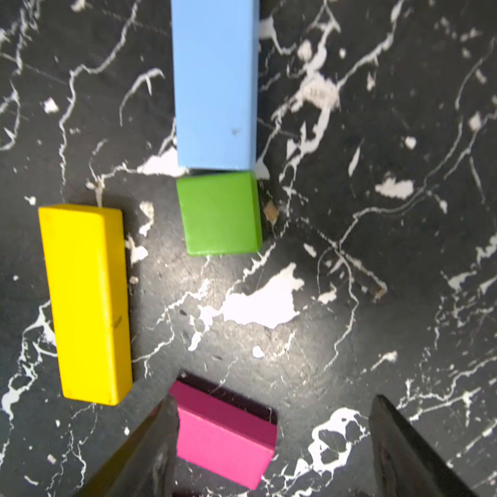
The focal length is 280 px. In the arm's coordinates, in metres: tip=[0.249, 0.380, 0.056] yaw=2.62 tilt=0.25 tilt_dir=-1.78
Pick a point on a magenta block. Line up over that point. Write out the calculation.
Magenta block: at (224, 435)
Spot straight below the gripper: (284, 341)
Gap right in the picture ≈ -0.028 m
Gap up in the picture ≈ -0.041 m
Picture right, in the arm's axes = (cos(yaw), sin(yaw)) = (cos(2.62), sin(2.62)) = (-0.867, 0.498)
Picture up, in the arm's axes = (-sin(yaw), cos(yaw)) = (-0.498, -0.867)
Move = gap right × picture right + gap up × picture up = -0.028 × (-0.867, 0.498) + (-0.041) × (-0.498, -0.867) = (0.045, 0.022) m
New position = tip + move = (0.249, 0.380) + (0.045, 0.022) = (0.294, 0.402) m
Distance to move = √(0.045² + 0.022²) = 0.050 m
Lined up before the move (within 0.02 m)? 0.050 ≥ 0.02, so no
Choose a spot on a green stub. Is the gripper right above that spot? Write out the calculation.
Green stub: at (219, 213)
Spot straight below the gripper: (284, 341)
Gap right in the picture ≈ -0.026 m
Gap up in the picture ≈ 0.059 m
Picture right, in the arm's axes = (cos(yaw), sin(yaw)) = (cos(2.62), sin(2.62)) = (-0.867, 0.498)
Picture up, in the arm's axes = (-sin(yaw), cos(yaw)) = (-0.498, -0.867)
Move = gap right × picture right + gap up × picture up = -0.026 × (-0.867, 0.498) + 0.059 × (-0.498, -0.867) = (-0.007, -0.064) m
New position = tip + move = (0.249, 0.380) + (-0.007, -0.064) = (0.242, 0.316) m
Distance to move = √((-0.007)² + (-0.064)²) = 0.064 m
Lined up (within 0.02 m)? 0.064 ≥ 0.02, so no
